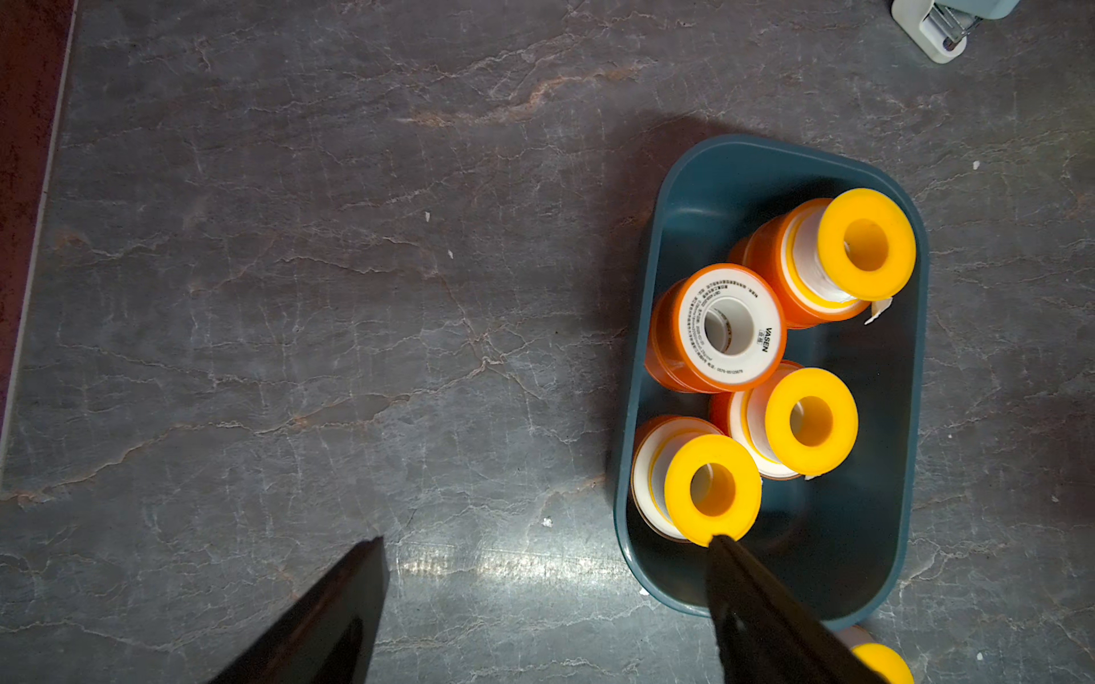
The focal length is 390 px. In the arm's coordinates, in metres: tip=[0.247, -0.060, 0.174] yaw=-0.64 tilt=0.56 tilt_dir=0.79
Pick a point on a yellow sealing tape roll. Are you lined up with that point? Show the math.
Yellow sealing tape roll: at (811, 416)
Spot straight below the gripper: (521, 442)
Offset right in the picture ≈ 0.175 m
Offset up in the picture ≈ 0.018 m
Picture right, in the arm's axes = (cos(yaw), sin(yaw)) = (cos(-0.64), sin(-0.64)) = (0.802, -0.597)
Picture up, in the arm's axes = (-sin(yaw), cos(yaw)) = (0.597, 0.802)
Move = offset right × picture right + offset up × picture up = 0.175 × (0.802, -0.597) + 0.018 × (0.597, 0.802) = (0.151, -0.090) m
New position = tip + move = (0.247, -0.060) + (0.151, -0.090) = (0.398, -0.150) m
Length of the move = √(0.151² + (-0.090)²) = 0.176 m
Lined up (within 0.02 m)? 0.176 ≥ 0.02, so no
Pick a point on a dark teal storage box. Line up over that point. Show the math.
Dark teal storage box: at (827, 535)
Spot straight below the gripper: (521, 442)
Offset right in the picture ≈ 0.194 m
Offset up in the picture ≈ -0.053 m
Picture right, in the arm's axes = (cos(yaw), sin(yaw)) = (cos(-0.64), sin(-0.64)) = (0.802, -0.597)
Picture up, in the arm's axes = (-sin(yaw), cos(yaw)) = (0.597, 0.802)
Move = offset right × picture right + offset up × picture up = 0.194 × (0.802, -0.597) + (-0.053) × (0.597, 0.802) = (0.124, -0.158) m
New position = tip + move = (0.247, -0.060) + (0.124, -0.158) = (0.371, -0.218) m
Length of the move = √(0.124² + (-0.158)²) = 0.201 m
Already lined up (within 0.02 m)? 0.201 ≥ 0.02, so no
